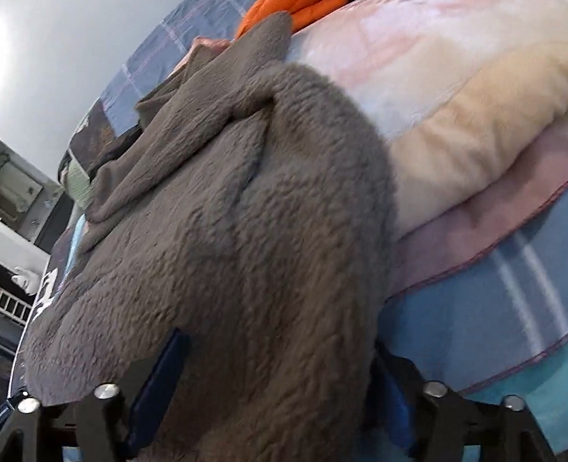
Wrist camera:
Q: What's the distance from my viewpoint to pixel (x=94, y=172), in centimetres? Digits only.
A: 58.6
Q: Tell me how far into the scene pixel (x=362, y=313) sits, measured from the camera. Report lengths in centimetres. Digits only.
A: 8.4
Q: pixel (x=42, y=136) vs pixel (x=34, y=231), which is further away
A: pixel (x=34, y=231)
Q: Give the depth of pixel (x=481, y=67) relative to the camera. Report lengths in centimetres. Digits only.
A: 10.7
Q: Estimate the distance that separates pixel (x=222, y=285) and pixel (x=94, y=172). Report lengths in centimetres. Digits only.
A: 65.8
